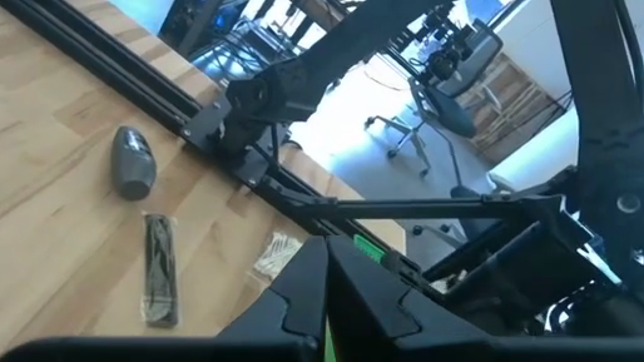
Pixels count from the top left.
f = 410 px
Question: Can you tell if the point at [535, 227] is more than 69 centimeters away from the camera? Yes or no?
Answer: no

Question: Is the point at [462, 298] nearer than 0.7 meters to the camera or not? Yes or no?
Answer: yes

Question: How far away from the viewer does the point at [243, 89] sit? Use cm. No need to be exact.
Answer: approximately 51 centimeters

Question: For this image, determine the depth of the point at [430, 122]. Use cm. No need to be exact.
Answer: approximately 354 centimeters

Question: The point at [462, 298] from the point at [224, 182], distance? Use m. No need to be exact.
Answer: approximately 0.33 meters

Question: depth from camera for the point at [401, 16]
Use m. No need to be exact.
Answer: approximately 0.41 meters

